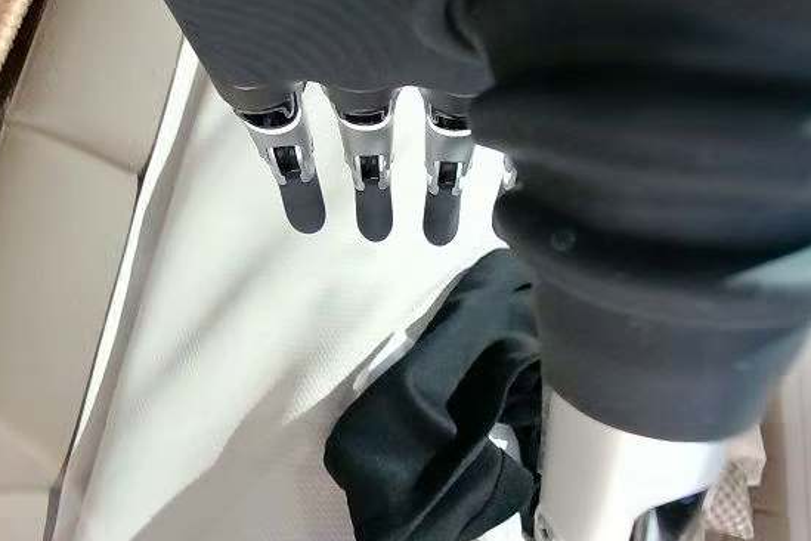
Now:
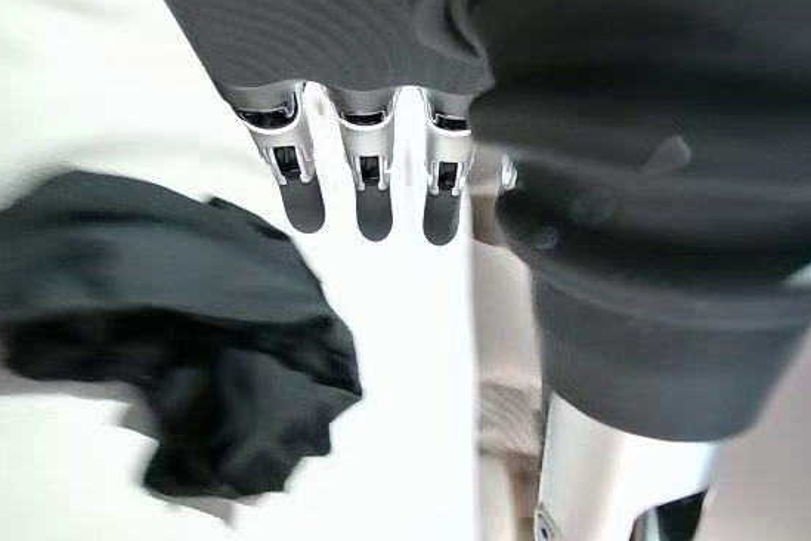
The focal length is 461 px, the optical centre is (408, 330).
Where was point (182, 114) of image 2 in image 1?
hidden
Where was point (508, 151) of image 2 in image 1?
on the gripper
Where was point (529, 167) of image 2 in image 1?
on the gripper
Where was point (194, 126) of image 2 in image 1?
hidden
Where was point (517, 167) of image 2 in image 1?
on the gripper
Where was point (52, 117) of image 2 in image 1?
hidden
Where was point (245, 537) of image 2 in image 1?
out of view
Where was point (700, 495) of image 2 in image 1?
on the gripper
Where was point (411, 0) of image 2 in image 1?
on the gripper
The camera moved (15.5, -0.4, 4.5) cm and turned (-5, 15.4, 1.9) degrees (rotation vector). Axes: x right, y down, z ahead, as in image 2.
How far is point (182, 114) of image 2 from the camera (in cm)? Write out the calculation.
Same point in image 1: hidden, so can't triangulate
Depth by eye ≈ 35.6 cm
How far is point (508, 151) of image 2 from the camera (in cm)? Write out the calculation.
Same point in image 1: it moves with the camera, so can't triangulate
Depth by eye ≈ 6.1 cm
